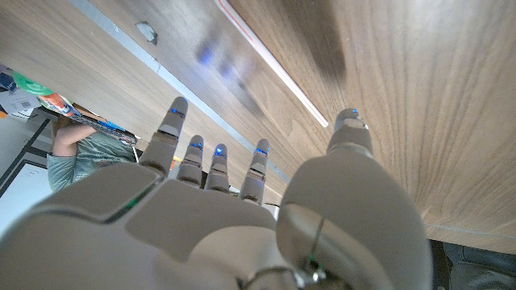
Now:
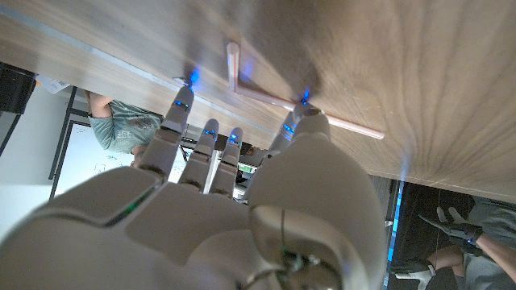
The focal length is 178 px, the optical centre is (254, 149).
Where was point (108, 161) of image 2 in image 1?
hidden
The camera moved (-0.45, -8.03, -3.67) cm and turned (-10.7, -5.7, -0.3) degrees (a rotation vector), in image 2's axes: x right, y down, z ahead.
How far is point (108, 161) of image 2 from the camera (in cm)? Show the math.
Same point in image 1: hidden, so can't triangulate
Depth ≈ 159.4 cm
